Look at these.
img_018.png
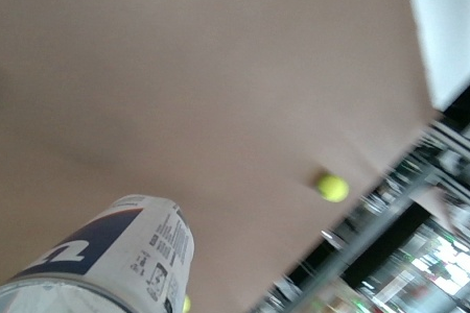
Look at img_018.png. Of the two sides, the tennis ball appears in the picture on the right.
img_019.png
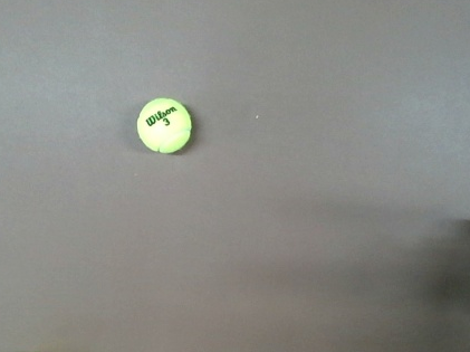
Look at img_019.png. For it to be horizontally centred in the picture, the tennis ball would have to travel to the right.
